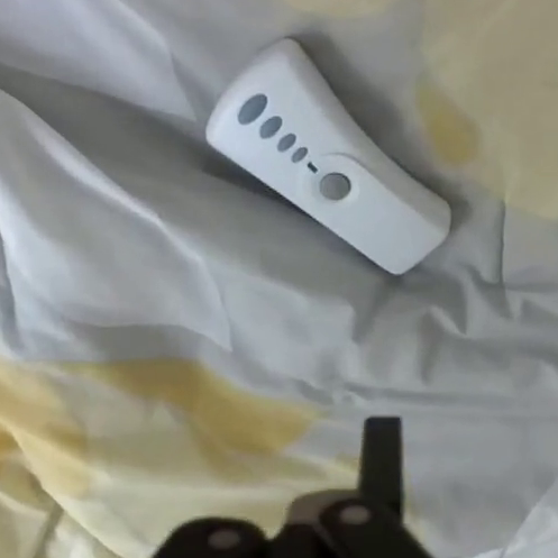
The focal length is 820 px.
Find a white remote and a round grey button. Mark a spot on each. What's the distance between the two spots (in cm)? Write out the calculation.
White remote: at (383, 220), depth ≈ 41.8 cm
Round grey button: at (336, 188), depth ≈ 40.1 cm
Difference in the image plane ≈ 2.6 cm
Depth difference = 41.8 − 40.1 = 1.7 cm
Straight-line distance = √(difference in the image plane² + depth difference²) = √(2.6² + 1.7²) = 3.1 cm
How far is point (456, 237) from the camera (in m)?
0.45
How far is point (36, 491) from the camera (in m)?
0.50
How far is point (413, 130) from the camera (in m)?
0.41
